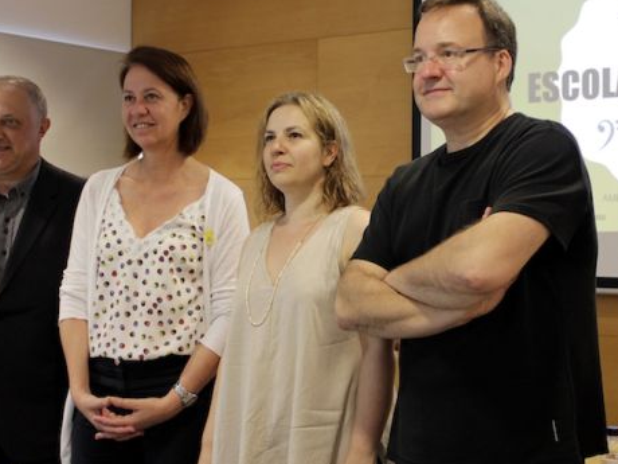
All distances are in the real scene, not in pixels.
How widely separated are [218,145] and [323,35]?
80 centimetres

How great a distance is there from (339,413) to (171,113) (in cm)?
93

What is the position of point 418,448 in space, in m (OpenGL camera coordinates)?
(0.18, -0.36, -1.68)

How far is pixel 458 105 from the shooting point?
1759mm

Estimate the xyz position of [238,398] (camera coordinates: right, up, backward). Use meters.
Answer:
(-0.15, -0.36, -2.17)

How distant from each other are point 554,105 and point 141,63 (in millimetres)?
2100

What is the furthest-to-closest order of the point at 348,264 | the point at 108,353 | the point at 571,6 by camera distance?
the point at 571,6, the point at 108,353, the point at 348,264

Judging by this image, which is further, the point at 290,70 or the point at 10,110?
the point at 290,70

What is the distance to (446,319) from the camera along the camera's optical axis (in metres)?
1.65

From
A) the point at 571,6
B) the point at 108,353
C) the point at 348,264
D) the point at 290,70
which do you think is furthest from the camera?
the point at 290,70

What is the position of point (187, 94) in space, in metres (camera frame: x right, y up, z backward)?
(-0.31, 0.35, -2.58)

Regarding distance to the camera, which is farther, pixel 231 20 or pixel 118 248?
pixel 231 20

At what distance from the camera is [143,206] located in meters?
2.51

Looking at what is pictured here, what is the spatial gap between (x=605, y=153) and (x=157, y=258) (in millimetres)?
2245

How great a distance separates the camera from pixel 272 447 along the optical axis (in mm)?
2102

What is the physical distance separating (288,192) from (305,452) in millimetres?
574

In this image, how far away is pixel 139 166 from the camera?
8.56ft

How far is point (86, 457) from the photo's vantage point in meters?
2.42

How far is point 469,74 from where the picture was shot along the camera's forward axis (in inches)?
69.6

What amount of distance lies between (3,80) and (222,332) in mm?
1081

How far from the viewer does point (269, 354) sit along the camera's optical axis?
2.13 metres

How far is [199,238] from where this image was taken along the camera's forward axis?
242 cm

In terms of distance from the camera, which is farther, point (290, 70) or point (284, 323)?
point (290, 70)
